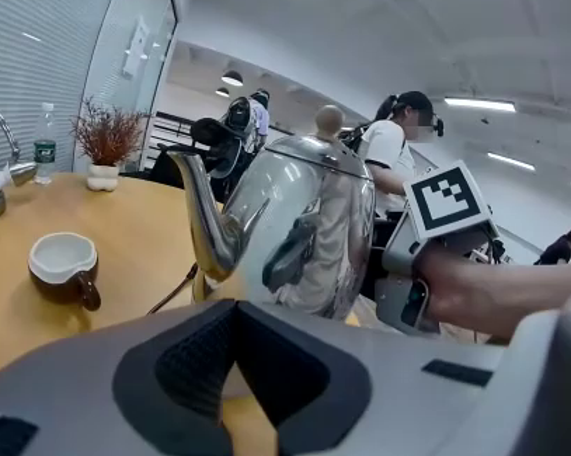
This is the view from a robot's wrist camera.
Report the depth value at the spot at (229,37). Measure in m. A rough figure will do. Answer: 2.23 meters
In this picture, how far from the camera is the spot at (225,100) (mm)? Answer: 3332 millimeters
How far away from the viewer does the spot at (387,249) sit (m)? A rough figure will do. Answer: 0.20 meters
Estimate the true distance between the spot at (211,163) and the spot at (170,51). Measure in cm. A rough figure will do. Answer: 240 centimeters
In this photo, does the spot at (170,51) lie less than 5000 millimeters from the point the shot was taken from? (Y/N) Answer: Y
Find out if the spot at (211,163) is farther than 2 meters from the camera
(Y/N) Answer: N
